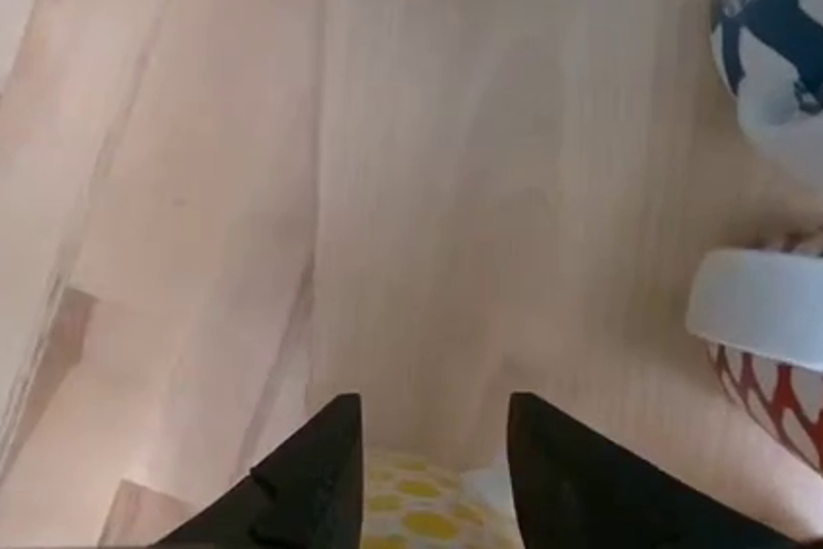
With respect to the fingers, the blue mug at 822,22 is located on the right.
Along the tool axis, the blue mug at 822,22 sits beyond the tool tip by 5 centimetres.
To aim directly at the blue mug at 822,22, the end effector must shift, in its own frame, up.
